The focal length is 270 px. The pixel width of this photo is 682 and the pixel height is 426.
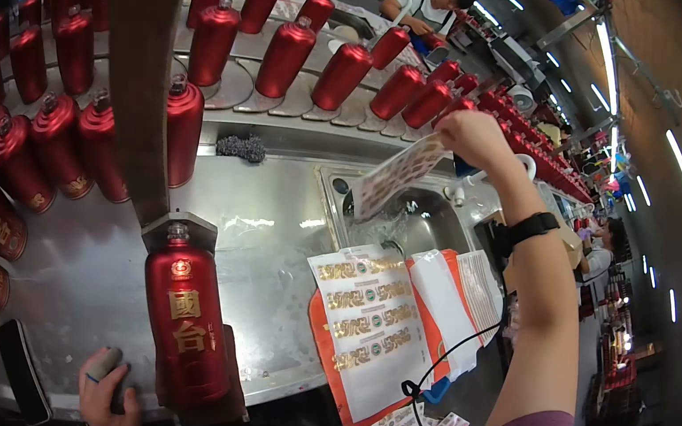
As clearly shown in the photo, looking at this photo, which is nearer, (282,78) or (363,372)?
(363,372)

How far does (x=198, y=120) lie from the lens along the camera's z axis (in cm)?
31.6

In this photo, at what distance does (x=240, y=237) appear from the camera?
413 mm

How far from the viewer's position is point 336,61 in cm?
51.5

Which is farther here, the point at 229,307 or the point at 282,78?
the point at 282,78

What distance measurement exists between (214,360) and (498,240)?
36.5cm

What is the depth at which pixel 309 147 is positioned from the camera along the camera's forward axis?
589 millimetres

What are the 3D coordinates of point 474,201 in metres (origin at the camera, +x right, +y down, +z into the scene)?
(0.365, -0.035, 0.685)

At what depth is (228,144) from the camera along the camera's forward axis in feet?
1.535

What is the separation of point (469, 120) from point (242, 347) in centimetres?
45.3

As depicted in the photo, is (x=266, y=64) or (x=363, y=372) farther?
(x=266, y=64)

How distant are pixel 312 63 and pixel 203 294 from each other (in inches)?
26.81

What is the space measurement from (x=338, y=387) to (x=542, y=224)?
374mm

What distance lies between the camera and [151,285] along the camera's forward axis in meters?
0.220

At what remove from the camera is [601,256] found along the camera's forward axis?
4.728 ft

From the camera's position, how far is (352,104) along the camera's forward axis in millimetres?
677

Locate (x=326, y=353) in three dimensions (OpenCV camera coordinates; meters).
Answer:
(-0.025, 0.218, 0.386)

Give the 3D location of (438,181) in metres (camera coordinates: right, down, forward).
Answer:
(0.288, -0.098, 0.776)

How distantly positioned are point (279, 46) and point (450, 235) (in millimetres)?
667

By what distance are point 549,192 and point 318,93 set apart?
1.502 meters

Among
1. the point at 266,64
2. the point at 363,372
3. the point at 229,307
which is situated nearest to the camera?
the point at 229,307

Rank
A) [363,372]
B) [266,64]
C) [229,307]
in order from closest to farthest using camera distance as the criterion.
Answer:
[229,307], [363,372], [266,64]

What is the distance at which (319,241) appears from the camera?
0.483m
